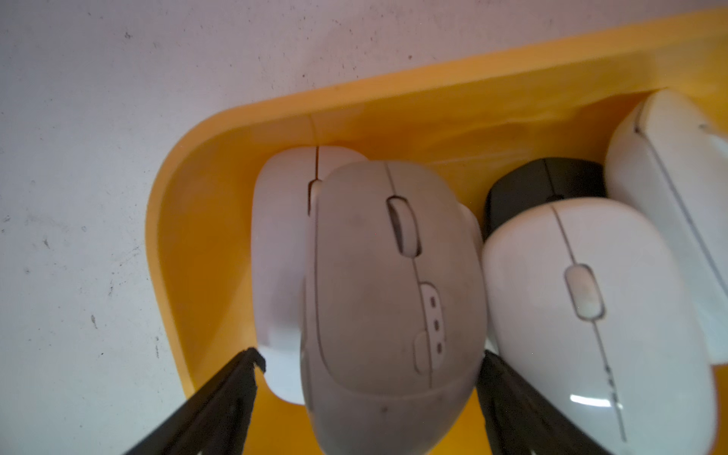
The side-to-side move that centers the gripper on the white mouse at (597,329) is 7.3 centimetres to the right.
